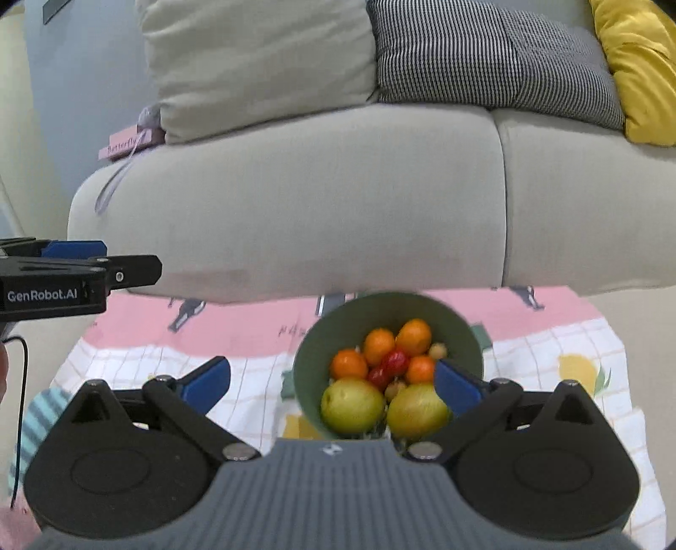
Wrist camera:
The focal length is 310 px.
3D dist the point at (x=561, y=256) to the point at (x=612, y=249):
12.7 centimeters
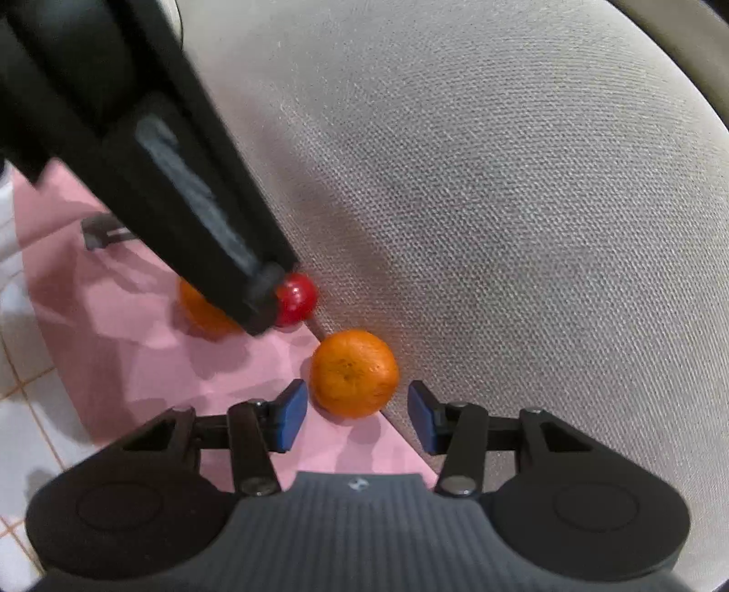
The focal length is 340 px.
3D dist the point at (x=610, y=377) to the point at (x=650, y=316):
3.2 centimeters
